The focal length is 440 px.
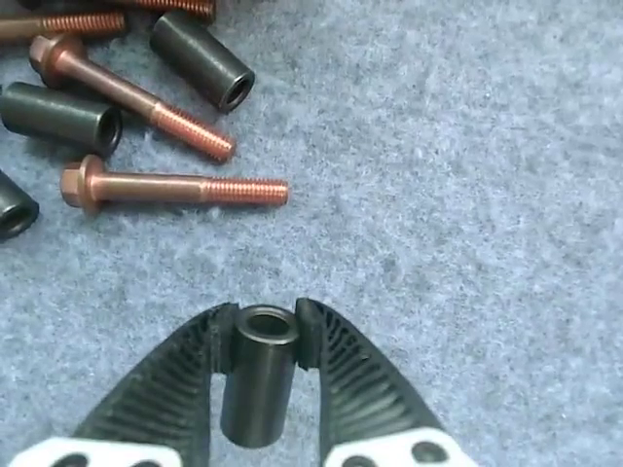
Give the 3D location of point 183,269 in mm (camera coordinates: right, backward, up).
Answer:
(-43, -155, -15)

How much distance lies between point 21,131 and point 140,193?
0.04 meters

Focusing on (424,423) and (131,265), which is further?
(131,265)

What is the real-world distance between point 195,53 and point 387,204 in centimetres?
8.2

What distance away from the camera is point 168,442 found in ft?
0.25

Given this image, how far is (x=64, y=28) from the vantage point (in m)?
0.15

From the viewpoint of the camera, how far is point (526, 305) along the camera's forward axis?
0.15 m

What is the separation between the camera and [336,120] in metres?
0.16

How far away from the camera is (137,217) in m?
0.16

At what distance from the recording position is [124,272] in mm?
155

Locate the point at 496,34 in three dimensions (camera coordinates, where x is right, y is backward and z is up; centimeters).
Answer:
(6.9, -16.1, 6.9)

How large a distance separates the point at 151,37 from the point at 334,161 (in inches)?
2.89

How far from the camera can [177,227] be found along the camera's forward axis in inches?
6.15

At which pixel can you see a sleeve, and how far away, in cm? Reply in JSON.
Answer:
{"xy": [259, 380], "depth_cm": 11.0}

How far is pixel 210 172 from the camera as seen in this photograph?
0.16 meters

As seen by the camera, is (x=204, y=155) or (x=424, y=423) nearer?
(x=424, y=423)

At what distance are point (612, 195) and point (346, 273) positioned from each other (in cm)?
9.9
